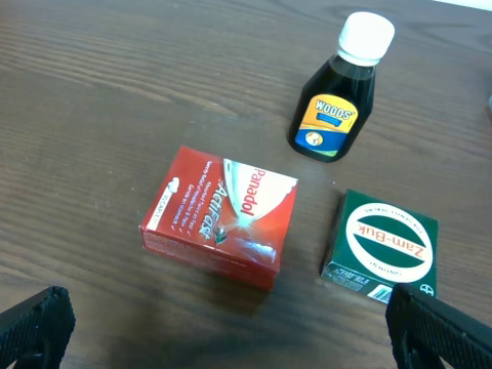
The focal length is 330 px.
From the fingertips, the nearer of the green Zam-Buk box at pixel (381,254) and the bottle at pixel (334,107) is the green Zam-Buk box.
The red box at pixel (215,221) sits 11 cm from the gripper's fingertips.
The gripper is lined up with the smooth white cap at pixel (368,30) once it moves 9 cm right and 7 cm up.
The depth of the smooth white cap at pixel (368,30) is 20 cm.
